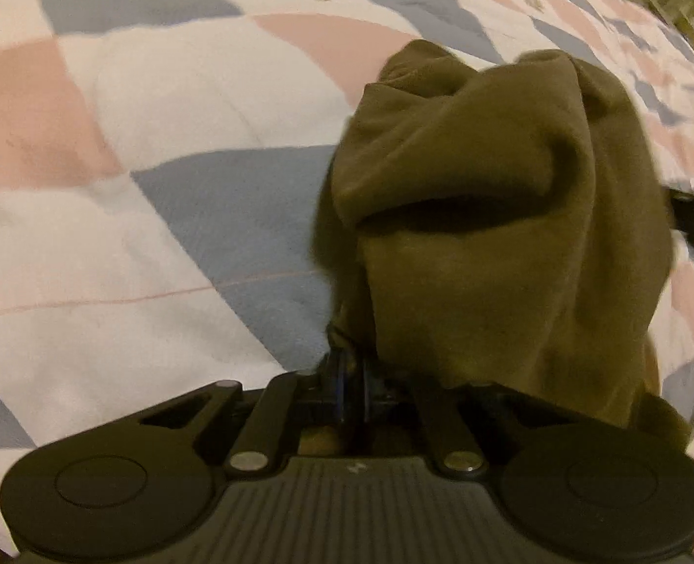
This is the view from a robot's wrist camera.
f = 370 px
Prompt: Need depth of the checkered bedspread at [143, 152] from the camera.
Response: 15.4 centimetres

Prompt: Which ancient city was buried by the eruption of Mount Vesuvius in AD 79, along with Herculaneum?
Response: Pompeii

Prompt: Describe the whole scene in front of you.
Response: My black gripper is along the bottom of the view, with a crumpled olive-brown fabric item rising just beyond it. Behind and around the fabric is a spread of bedding with a geometric pattern of white, pink and blue-grey patches. The light is warm and a bit dim.

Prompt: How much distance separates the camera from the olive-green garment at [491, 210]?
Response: 12.1 centimetres

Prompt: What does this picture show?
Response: A bunched-up olive-brown piece of cloth is at a black gripper, above bedding patterned in white, pink and blue-grey.

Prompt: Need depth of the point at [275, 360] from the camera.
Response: 15.4 centimetres

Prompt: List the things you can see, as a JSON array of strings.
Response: ["olive-brown cloth", "patterned bedding in white, pink and blue-grey", "black gripper"]

